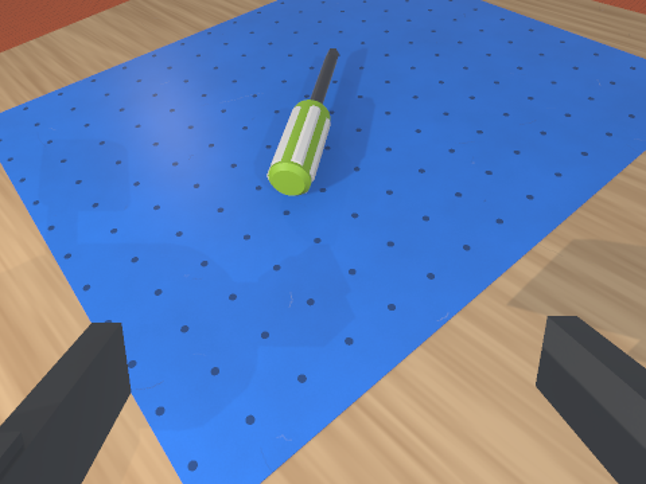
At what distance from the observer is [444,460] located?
0.181 m

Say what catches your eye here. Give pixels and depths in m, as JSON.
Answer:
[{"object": "screwdriver", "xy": [304, 137], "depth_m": 0.267}]

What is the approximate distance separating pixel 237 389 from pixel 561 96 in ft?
0.973

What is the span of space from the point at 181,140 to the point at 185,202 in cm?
6.2

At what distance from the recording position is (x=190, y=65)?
375mm

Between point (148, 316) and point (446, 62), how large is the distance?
11.53 inches

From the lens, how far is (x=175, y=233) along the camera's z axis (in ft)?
0.844

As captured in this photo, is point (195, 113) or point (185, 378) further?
point (195, 113)

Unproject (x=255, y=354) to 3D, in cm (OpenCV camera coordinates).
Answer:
(-3.2, 5.2, 20.9)

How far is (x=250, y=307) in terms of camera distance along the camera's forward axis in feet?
0.739

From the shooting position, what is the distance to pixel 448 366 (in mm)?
206

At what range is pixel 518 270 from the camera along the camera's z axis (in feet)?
0.780

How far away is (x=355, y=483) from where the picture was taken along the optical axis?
0.577 feet

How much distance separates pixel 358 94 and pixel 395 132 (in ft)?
0.168

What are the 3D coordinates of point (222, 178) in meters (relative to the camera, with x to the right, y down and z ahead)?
(-0.064, -0.041, 0.286)

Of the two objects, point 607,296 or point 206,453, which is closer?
point 206,453

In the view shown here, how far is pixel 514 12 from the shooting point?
16.27 inches

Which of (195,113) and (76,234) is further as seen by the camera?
(195,113)
